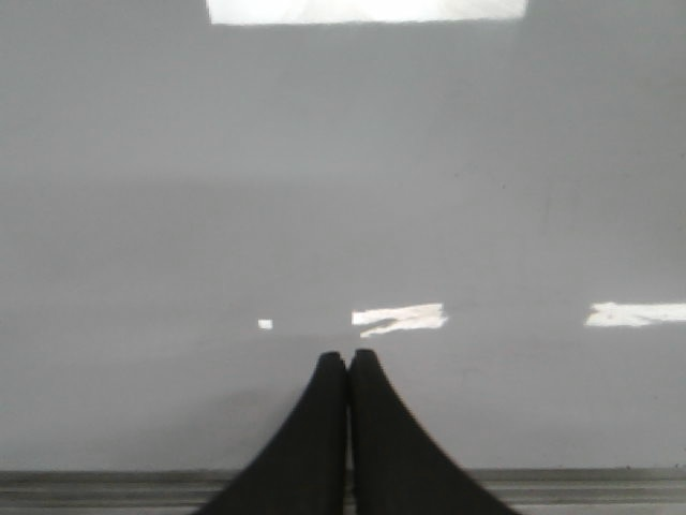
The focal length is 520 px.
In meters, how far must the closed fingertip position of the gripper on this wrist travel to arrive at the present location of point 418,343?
0.039

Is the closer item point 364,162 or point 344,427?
point 344,427

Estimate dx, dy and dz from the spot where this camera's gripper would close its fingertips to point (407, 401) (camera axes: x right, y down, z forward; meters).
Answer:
(0.016, 0.012, 0.030)

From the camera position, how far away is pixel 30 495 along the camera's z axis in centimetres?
13.9

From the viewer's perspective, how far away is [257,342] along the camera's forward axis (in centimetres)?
14.9

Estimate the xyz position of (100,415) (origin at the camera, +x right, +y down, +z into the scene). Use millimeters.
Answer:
(-67, 46, 144)

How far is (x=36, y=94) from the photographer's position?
156mm

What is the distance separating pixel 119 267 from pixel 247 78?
6.7 centimetres

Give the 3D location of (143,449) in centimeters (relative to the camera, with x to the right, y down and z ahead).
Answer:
(-5.5, 5.5, 14.3)

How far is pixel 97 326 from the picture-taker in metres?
0.148

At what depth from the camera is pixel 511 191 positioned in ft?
0.514

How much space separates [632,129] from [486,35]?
2.03 inches

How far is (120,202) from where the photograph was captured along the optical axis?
0.154m

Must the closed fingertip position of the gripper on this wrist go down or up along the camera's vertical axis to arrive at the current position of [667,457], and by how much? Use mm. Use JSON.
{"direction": "down", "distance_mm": 27}

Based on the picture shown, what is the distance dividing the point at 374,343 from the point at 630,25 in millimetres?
121

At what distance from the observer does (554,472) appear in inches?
5.65

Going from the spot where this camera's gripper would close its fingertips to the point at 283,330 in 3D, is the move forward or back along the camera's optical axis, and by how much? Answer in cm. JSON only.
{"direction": "forward", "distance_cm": 3.2}

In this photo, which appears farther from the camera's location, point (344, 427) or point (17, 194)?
point (17, 194)

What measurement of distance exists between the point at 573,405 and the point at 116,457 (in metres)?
0.127

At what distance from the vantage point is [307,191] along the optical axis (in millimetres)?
157

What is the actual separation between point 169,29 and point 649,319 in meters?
0.164

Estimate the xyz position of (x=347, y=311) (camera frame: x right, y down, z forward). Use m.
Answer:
(0.000, 0.019, 0.151)

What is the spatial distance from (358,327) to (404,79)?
75 millimetres

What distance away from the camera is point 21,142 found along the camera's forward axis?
0.154 m
